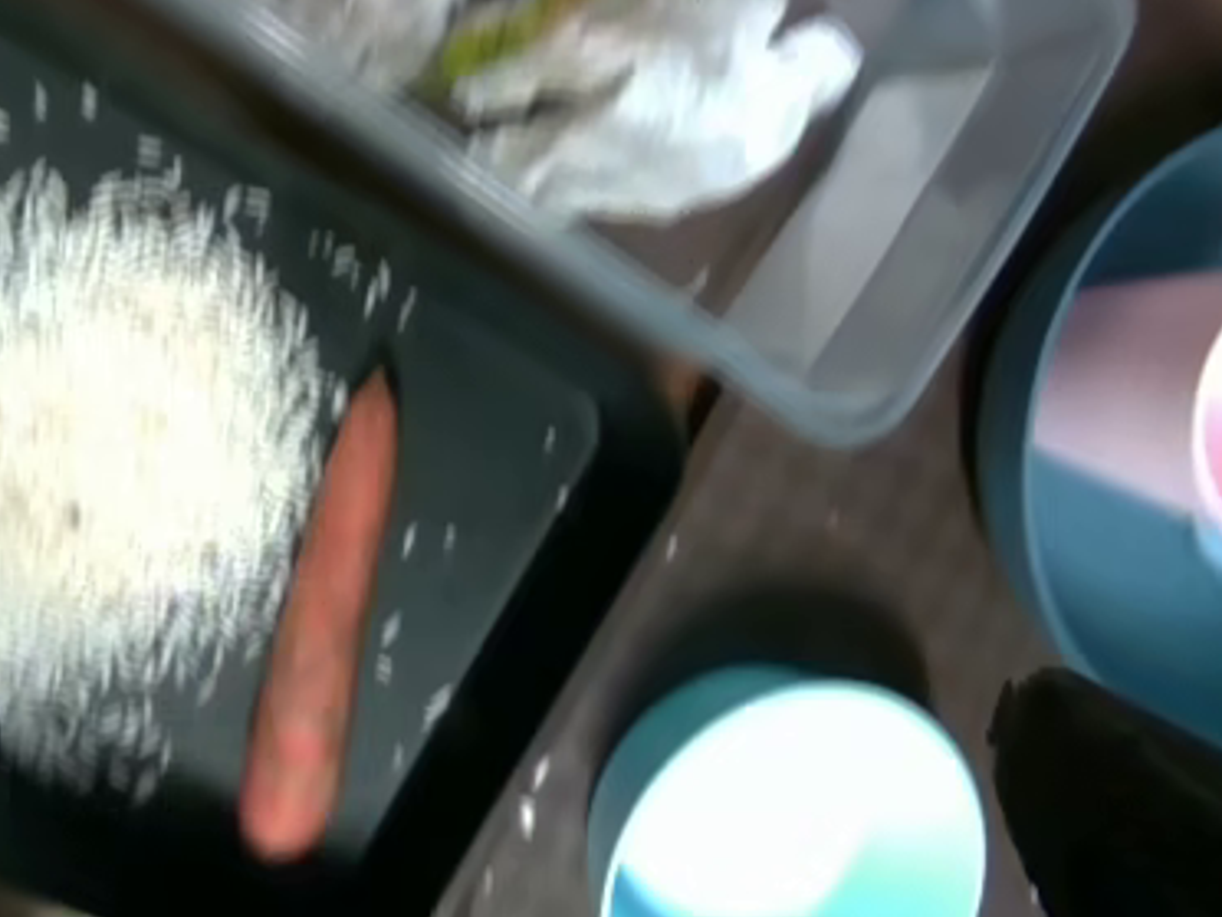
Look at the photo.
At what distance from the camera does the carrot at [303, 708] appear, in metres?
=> 0.280m.
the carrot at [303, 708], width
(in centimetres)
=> 2.1cm.
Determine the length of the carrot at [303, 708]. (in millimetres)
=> 127mm.
